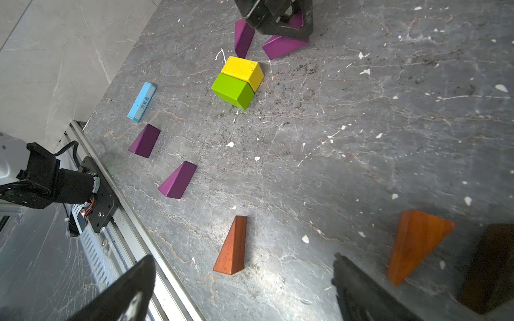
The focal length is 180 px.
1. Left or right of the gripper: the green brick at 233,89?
left
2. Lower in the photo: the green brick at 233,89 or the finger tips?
the finger tips
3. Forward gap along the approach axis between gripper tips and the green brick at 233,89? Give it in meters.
0.222 meters
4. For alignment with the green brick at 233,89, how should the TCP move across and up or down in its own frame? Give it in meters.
0.025 meters left, then 0.057 meters up
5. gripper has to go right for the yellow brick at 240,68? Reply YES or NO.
NO
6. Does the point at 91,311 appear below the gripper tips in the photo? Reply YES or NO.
YES
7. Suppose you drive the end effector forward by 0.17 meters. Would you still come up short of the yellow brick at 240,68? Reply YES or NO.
YES
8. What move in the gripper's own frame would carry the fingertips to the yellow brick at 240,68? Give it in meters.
0.015 meters left, then 0.083 meters up, then 0.240 meters forward
